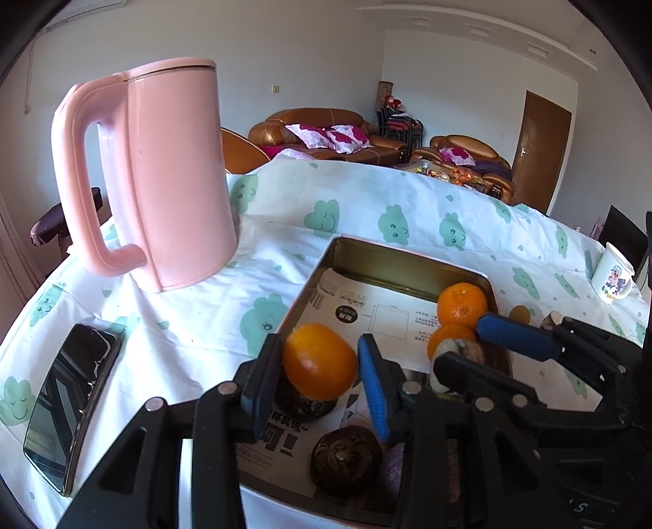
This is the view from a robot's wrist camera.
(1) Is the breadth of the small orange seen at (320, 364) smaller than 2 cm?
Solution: no
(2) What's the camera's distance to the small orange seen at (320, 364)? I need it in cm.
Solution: approx. 9.7 cm
